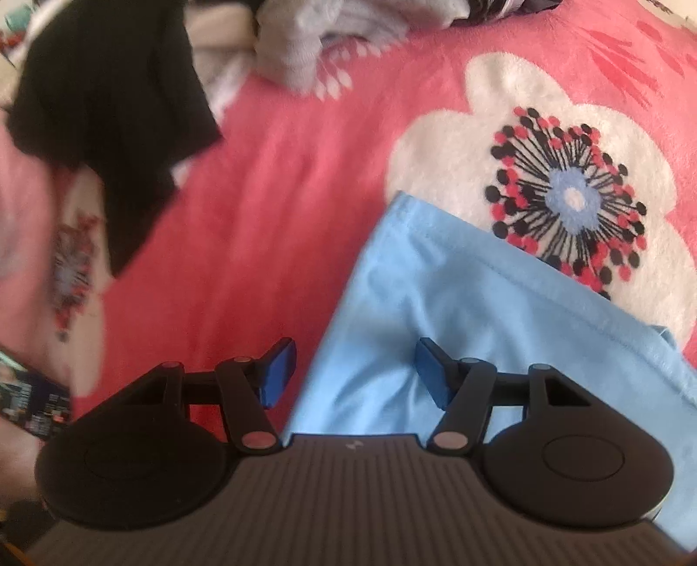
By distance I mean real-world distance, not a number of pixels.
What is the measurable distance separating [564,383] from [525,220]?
12.2 centimetres

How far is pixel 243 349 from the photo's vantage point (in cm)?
18.1

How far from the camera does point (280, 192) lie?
0.681 ft

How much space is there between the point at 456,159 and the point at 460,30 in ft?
0.533

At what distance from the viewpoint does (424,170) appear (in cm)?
19.2

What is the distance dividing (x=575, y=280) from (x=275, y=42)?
0.270 m

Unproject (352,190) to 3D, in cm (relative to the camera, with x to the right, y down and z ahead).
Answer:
(-0.1, -4.9, 19.7)

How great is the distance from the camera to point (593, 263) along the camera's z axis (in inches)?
6.07

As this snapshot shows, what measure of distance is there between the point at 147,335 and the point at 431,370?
202mm

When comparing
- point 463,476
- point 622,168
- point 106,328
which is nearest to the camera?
point 463,476

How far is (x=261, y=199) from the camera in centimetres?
20.9

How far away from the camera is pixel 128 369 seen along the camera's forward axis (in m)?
0.198

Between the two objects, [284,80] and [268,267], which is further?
[284,80]

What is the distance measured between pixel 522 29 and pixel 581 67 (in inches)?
2.77

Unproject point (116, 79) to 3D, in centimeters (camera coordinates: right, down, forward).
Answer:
(-19.9, -16.1, 18.1)

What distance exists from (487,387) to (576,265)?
127 millimetres

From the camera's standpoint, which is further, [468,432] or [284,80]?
[284,80]

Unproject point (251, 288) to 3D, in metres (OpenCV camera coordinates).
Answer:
(-0.062, 0.011, 0.191)

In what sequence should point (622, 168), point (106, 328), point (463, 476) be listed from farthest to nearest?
point (106, 328), point (622, 168), point (463, 476)

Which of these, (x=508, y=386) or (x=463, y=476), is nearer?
(x=463, y=476)

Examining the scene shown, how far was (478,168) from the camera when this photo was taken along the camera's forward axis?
18.5 centimetres

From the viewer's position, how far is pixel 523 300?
0.503ft

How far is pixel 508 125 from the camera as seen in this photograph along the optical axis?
0.626ft
